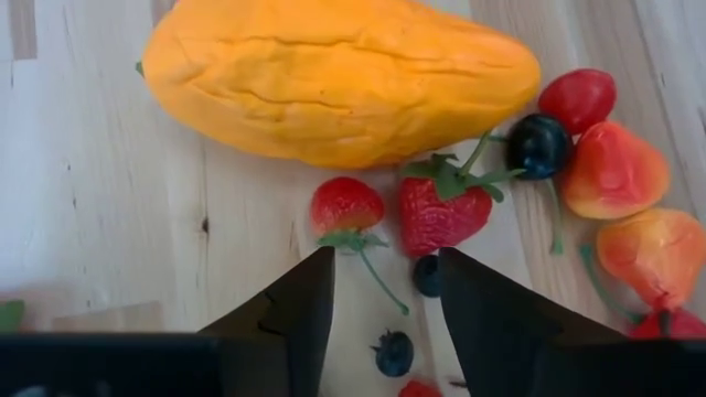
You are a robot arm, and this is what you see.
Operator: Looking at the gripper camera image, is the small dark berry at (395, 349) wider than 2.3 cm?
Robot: No.
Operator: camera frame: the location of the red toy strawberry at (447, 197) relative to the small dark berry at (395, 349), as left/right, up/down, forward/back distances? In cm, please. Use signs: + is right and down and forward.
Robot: 1.5, -5.2, -0.9
